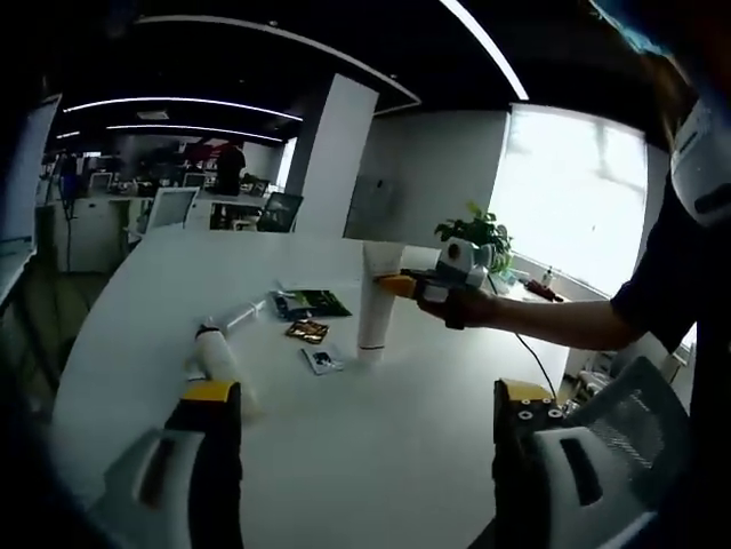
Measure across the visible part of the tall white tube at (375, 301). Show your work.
Real size ≈ 4.3 cm
Endpoints: (361, 301), (393, 303)
Size in pixels = √((393 − 361)² + (303 − 301)²) = 32 px
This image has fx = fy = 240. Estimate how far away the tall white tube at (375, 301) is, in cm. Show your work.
Distance = focal length × real size ÷ size in pixels = 240 × 4.3 ÷ 32 = 32.2 cm
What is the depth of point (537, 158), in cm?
190.3
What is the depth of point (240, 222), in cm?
201.9
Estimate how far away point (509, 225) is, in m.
2.26
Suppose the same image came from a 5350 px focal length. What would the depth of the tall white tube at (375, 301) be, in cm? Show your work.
Distance = focal length × real size ÷ size in pixels = 5350 × 4.3 ÷ 32 = 718.9 cm
